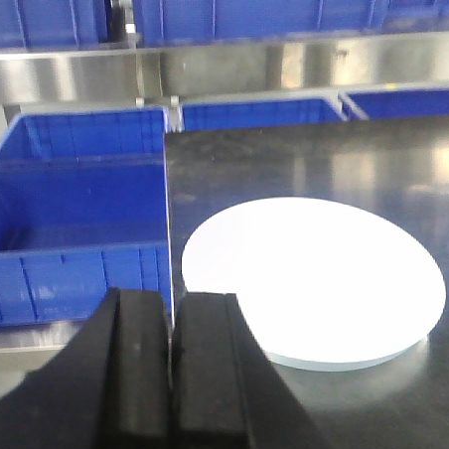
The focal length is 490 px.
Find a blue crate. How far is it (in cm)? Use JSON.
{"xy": [298, 111], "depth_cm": 129.8}
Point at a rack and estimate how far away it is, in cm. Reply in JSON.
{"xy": [295, 69], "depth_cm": 59.1}
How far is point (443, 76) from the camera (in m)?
0.596
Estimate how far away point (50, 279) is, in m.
0.892
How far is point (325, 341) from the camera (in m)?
0.332
